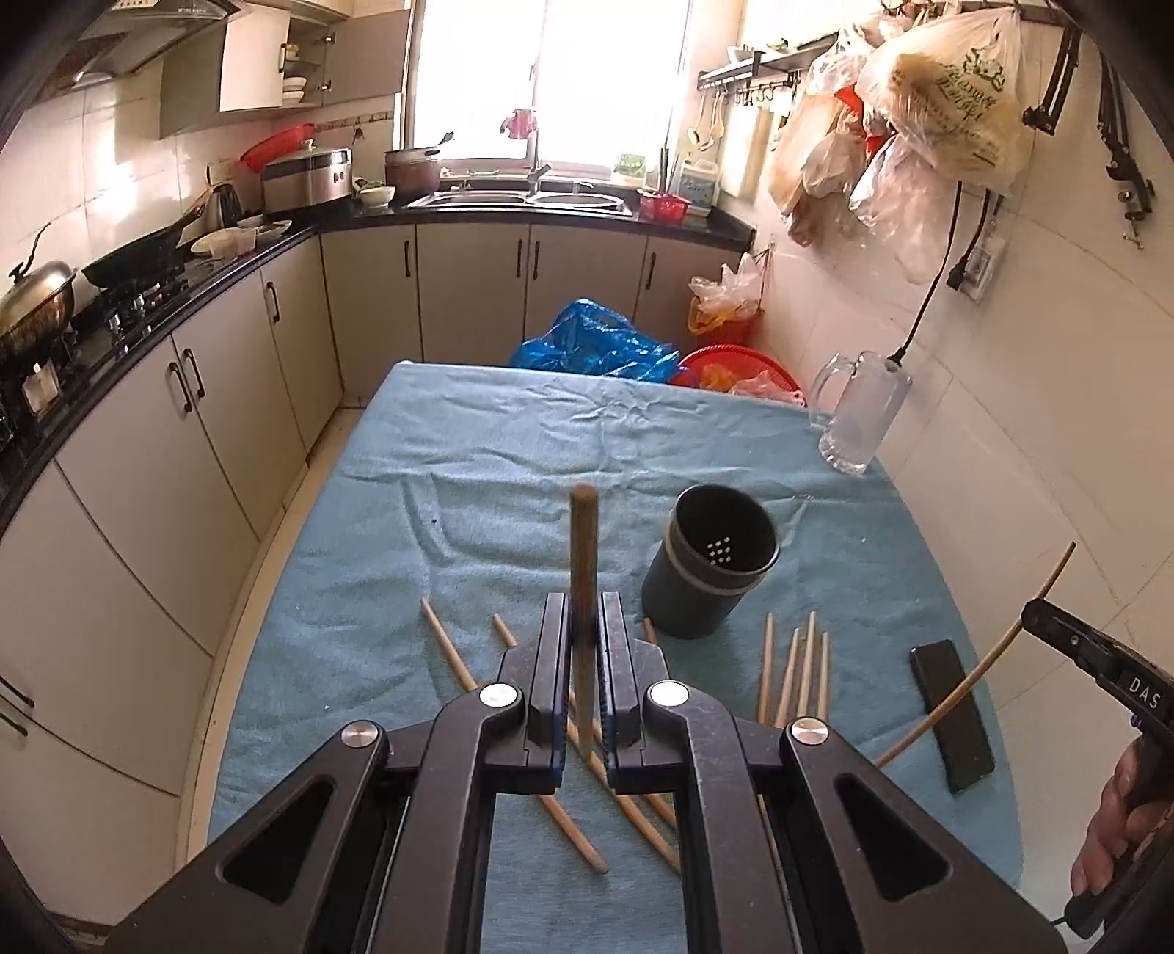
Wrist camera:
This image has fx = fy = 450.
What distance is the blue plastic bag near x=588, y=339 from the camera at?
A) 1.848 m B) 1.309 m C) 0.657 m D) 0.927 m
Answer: D)
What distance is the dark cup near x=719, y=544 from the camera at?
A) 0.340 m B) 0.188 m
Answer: A)
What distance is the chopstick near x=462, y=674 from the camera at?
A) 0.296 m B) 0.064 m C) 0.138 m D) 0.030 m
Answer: A)
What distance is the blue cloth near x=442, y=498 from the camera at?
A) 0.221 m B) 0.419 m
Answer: B)
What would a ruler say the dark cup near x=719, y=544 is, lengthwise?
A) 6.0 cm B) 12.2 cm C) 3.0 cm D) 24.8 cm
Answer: B)
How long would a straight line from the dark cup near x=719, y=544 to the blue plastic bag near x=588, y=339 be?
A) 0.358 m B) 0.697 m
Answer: B)
